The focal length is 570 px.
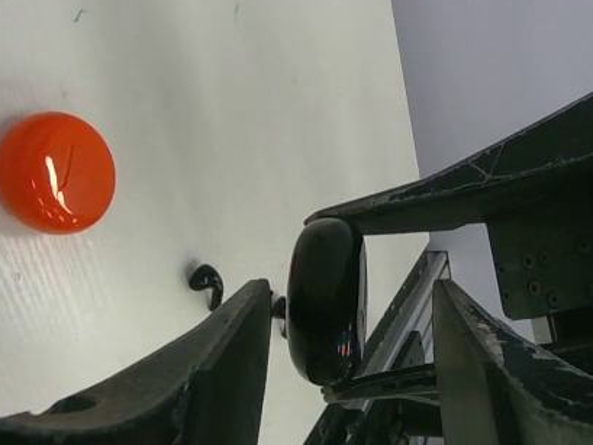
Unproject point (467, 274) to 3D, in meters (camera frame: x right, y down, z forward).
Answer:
(0.261, 0.080, 0.842)

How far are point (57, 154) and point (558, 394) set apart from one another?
0.674 feet

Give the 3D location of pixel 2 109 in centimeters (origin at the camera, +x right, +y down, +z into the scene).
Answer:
(-11.3, -4.4, 22.9)

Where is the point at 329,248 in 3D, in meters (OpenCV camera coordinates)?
(0.009, 0.007, 0.154)

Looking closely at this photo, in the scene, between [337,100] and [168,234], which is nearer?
[168,234]

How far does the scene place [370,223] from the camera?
0.589 ft

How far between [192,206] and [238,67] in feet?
0.353

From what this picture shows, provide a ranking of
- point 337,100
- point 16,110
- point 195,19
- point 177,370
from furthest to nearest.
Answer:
point 337,100, point 195,19, point 16,110, point 177,370

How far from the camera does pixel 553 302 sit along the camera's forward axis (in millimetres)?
185

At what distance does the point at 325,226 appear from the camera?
162 mm

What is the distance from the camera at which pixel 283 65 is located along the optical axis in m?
0.430

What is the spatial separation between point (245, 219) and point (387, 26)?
403 millimetres

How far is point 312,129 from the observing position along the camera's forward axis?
18.47 inches

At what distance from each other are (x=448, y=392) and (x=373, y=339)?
452 millimetres

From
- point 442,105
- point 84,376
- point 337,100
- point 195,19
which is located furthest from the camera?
point 442,105

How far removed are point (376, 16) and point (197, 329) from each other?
1.940 ft

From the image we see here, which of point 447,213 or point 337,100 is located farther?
point 337,100

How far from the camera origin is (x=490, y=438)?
80mm

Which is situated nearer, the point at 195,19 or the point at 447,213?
the point at 447,213

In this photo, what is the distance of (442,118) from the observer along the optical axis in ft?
2.512

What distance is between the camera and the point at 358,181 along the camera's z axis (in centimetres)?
55.3

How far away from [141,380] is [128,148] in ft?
0.713

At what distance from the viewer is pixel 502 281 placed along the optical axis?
0.680ft
